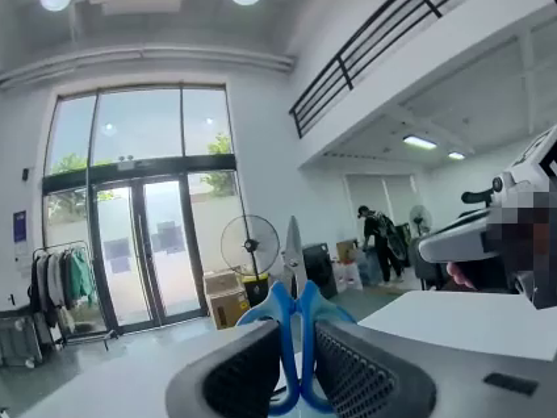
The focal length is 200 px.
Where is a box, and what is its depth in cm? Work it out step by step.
Pixel: (229, 306)
Opposite edges: (210, 313), (249, 304)
Apparent span = √((249 - 210)² + (313 - 304)²) = 40 px
True span ≈ 54.5 cm
Distance from the camera = focal length · true span / apparent span = 200 · 54.5 / 40 = 272.5 cm
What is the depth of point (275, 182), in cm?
381.0
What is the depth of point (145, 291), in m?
2.67
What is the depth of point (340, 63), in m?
2.64
